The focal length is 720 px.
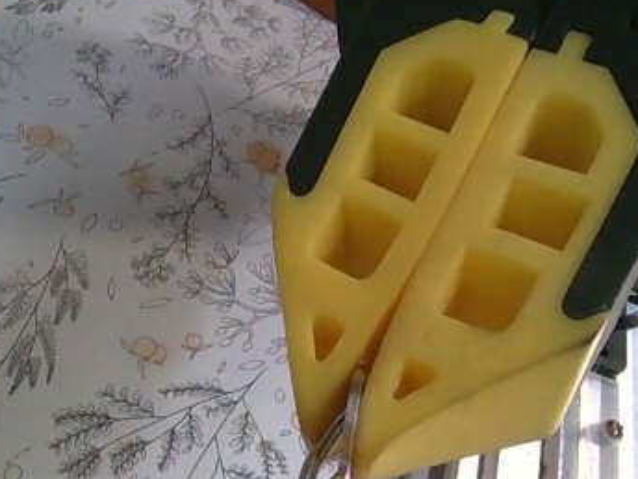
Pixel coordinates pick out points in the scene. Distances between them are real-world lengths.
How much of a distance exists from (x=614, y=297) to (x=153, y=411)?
0.212 meters

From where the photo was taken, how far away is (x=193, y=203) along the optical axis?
0.339 m

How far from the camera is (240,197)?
1.151ft

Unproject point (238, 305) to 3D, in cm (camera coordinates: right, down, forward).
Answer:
(-3.5, 2.9, 31.3)

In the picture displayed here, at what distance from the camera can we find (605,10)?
4.06 inches

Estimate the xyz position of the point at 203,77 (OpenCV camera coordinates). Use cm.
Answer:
(-6.2, -8.5, 39.3)

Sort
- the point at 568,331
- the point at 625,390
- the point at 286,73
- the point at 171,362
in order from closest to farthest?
the point at 568,331, the point at 171,362, the point at 625,390, the point at 286,73

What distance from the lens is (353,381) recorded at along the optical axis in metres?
0.098

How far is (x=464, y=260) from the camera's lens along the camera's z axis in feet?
0.328

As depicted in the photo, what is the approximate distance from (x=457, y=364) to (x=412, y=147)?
3.2cm

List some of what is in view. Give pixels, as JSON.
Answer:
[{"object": "key", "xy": [332, 476]}]

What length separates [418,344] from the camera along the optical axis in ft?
0.316

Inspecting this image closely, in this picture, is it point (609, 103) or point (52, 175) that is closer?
point (609, 103)

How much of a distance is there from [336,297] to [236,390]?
196 mm

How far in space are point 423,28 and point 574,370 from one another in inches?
2.15

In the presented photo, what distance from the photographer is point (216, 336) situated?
299mm

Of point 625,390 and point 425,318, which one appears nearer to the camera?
point 425,318

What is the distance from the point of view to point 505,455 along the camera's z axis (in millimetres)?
314
